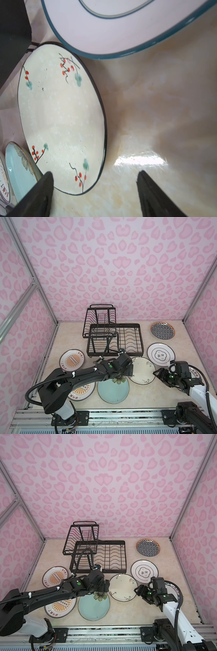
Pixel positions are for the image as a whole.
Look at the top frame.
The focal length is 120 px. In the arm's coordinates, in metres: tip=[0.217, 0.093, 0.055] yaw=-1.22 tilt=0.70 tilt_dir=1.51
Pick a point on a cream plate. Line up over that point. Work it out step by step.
Cream plate: at (60, 120)
Spot straight below the gripper: (122, 150)
Gap right in the picture ≈ -0.100 m
Gap up in the picture ≈ 0.015 m
Picture right, in the arm's axes = (cos(yaw), sin(yaw)) = (cos(-1.22), sin(-1.22)) = (0.344, -0.939)
Picture up, in the arm's axes = (-sin(yaw), cos(yaw)) = (0.939, 0.344)
Move = gap right × picture right + gap up × picture up = -0.100 × (0.344, -0.939) + 0.015 × (0.939, 0.344) = (-0.020, 0.099) m
New position = tip + move = (0.217, 0.093) + (-0.020, 0.099) = (0.197, 0.192) m
Length of the move = √((-0.020)² + 0.099²) = 0.101 m
Already lined up (within 0.02 m)? 0.101 ≥ 0.02, so no
